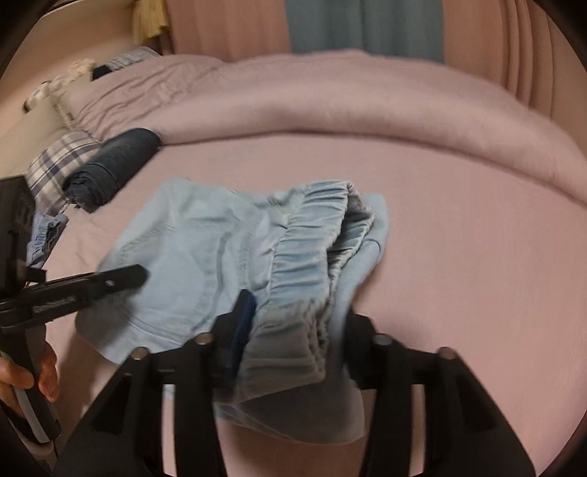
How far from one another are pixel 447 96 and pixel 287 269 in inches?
15.21

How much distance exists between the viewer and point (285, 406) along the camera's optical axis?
0.289 ft

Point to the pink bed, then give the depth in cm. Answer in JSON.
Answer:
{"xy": [459, 264], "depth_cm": 15.0}

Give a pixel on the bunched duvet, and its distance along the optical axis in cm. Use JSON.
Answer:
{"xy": [330, 103], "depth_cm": 29.0}

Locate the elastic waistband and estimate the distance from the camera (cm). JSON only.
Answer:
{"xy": [308, 257], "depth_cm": 11.4}

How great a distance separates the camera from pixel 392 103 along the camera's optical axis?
262 mm

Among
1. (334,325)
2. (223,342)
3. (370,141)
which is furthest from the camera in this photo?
(370,141)

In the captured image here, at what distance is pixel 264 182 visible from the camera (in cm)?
25.7

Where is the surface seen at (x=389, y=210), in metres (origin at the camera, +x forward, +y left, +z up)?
(0.202, -0.091, 0.030)

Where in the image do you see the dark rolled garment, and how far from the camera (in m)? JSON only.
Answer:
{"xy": [114, 165], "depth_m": 0.313}

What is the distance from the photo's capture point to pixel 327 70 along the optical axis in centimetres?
47.8

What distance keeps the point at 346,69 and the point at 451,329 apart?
0.64 metres

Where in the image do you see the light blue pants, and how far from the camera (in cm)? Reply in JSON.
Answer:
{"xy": [235, 257], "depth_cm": 16.0}

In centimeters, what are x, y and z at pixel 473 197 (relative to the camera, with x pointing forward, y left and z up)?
(20.0, -21.0, 5.2)

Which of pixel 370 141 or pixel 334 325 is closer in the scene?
pixel 334 325

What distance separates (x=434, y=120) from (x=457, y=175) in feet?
0.30

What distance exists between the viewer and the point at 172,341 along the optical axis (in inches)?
4.99

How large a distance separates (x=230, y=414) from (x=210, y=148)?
0.39 m

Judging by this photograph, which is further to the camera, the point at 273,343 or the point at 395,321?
the point at 395,321

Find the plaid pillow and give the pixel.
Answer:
(59, 161)

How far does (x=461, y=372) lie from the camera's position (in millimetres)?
52

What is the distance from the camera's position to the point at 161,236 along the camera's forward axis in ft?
0.62

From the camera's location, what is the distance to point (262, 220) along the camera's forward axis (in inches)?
6.93
